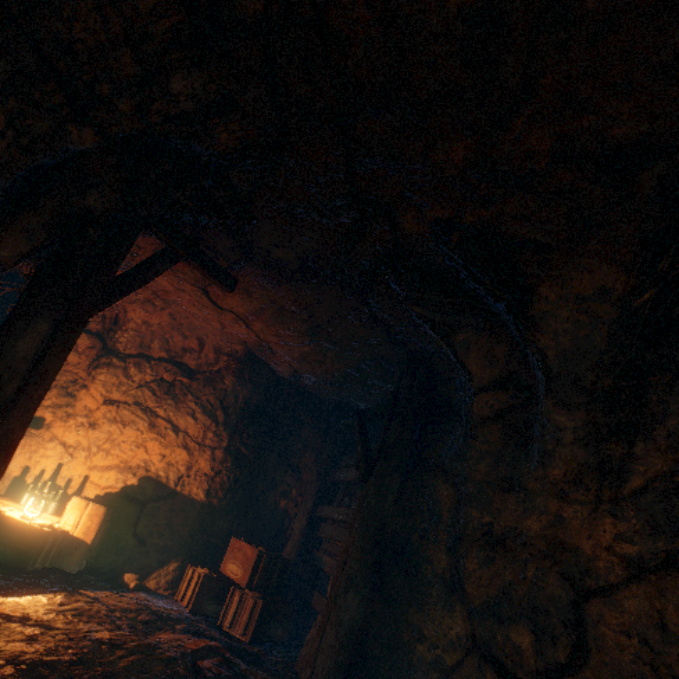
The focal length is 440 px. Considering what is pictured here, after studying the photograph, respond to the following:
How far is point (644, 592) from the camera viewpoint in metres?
2.80

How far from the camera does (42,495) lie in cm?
664

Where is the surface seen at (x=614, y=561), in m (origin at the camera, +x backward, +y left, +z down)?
(-3.04, -1.94, 1.58)

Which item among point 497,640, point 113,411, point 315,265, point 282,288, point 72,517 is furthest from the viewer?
point 113,411

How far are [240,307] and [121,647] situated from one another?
173 inches

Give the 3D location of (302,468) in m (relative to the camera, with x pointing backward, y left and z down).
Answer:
(-9.16, 0.80, 2.74)

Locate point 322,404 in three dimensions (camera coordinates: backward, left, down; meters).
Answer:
(-9.64, 0.37, 1.45)

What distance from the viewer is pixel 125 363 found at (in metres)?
8.30

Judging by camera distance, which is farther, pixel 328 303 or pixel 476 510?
pixel 328 303

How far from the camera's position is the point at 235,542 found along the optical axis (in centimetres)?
742

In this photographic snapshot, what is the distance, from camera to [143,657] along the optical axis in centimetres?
417

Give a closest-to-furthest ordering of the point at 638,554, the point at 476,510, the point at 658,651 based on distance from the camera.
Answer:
the point at 658,651 → the point at 638,554 → the point at 476,510

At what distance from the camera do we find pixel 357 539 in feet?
17.5

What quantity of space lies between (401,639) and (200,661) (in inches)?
91.7

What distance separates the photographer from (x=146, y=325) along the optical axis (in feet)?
26.7

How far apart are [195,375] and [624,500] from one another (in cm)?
749

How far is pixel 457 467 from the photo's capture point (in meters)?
5.28

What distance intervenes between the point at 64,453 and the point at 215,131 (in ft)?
23.0

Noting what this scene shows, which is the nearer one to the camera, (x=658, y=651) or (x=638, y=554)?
(x=658, y=651)

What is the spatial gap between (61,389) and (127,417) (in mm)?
1228

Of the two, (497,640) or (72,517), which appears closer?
(497,640)

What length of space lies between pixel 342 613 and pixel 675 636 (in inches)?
134

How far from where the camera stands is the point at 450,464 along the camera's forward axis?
5432 mm
